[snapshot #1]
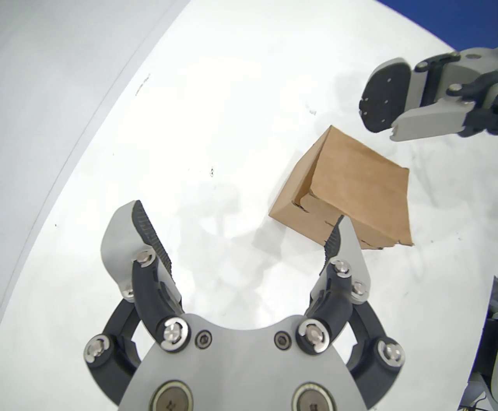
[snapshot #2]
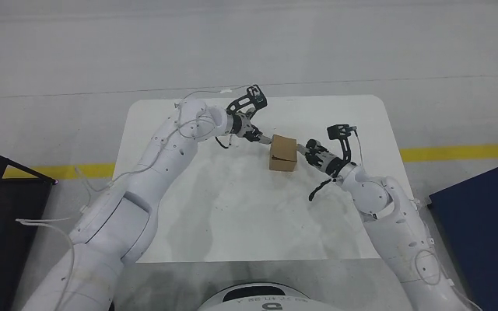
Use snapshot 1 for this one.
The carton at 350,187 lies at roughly 14.0 cm from the camera.
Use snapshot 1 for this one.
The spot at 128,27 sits 101.9 cm from the camera.
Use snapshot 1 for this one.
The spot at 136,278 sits 7.0 cm from the camera.
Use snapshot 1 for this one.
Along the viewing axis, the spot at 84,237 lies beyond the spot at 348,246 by 10.7 cm.
